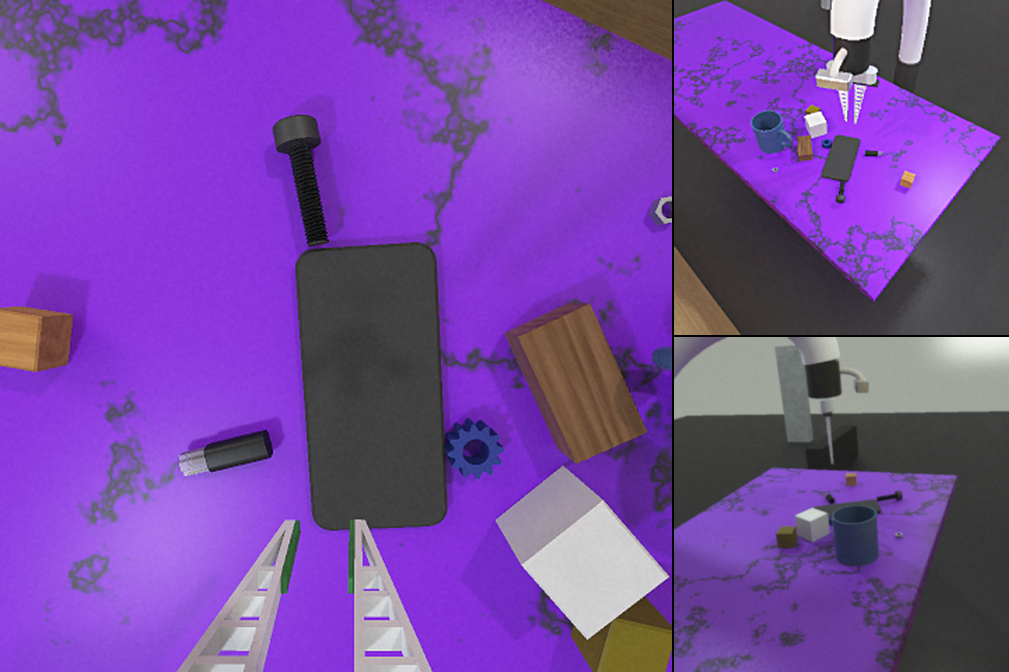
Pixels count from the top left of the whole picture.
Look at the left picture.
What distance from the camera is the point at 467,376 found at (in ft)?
0.87

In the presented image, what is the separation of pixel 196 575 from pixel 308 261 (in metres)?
0.19

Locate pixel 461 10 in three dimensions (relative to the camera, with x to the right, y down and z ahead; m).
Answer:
(0.064, -0.165, 0.248)

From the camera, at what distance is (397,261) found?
25.3 cm

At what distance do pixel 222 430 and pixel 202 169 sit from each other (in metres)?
0.14

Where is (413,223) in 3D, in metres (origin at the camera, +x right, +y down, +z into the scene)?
(0.041, -0.059, 0.259)

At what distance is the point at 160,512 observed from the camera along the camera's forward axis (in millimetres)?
280

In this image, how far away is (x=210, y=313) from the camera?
269 millimetres

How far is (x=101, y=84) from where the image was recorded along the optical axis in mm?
261

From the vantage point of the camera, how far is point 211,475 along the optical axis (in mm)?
277

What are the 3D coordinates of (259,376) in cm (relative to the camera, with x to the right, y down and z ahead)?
(-4.2, 2.2, 27.0)

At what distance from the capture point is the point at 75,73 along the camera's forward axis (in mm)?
262

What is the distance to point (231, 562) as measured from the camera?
28.0 cm

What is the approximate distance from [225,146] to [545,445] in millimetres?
236

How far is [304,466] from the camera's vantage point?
273mm
